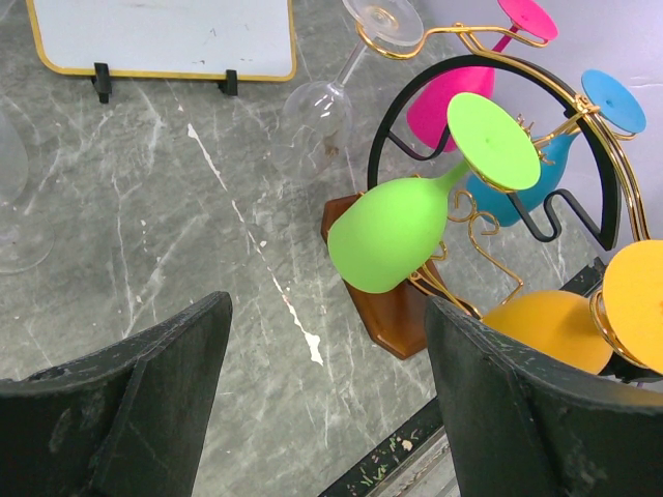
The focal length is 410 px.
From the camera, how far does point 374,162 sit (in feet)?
1.601

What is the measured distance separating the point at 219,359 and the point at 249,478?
0.289 meters

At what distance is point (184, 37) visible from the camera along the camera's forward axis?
0.478m

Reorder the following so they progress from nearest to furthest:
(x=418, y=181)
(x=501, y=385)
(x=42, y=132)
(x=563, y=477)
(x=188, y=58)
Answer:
(x=563, y=477)
(x=501, y=385)
(x=418, y=181)
(x=42, y=132)
(x=188, y=58)

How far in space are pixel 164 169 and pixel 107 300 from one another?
0.526ft

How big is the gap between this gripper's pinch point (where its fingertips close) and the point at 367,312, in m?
0.335

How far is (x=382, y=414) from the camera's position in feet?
1.460

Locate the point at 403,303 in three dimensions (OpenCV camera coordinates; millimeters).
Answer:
(89, 64, 496)

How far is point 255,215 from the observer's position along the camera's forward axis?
47.8 centimetres

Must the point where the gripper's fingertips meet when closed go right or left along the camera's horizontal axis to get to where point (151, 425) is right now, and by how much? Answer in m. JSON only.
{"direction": "left", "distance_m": 0.039}

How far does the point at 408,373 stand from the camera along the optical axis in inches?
18.88

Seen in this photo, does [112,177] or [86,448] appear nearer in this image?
[86,448]

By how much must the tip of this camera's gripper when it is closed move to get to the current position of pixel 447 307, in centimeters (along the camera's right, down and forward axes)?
(3.8, 0.0, -1.4)

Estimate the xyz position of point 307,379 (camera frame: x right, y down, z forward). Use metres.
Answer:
(-0.024, 0.135, 0.426)

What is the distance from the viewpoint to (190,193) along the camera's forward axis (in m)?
0.456

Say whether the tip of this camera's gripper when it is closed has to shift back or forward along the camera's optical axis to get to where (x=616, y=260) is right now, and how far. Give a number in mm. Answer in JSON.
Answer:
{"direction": "forward", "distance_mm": 69}

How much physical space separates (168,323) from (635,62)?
82.7 cm

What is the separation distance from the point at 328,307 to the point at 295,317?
0.142ft

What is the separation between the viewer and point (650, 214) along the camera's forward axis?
70.2 cm

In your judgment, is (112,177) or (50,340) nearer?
(50,340)

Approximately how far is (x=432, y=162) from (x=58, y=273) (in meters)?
0.529

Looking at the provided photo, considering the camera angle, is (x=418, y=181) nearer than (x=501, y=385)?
No

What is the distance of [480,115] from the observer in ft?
0.856

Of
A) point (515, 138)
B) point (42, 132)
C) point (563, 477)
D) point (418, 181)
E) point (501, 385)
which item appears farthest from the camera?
point (42, 132)

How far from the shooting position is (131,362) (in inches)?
3.21

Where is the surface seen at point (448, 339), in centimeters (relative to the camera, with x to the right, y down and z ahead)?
(3.4, 2.5, 11.7)

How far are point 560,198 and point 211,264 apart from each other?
0.672 meters
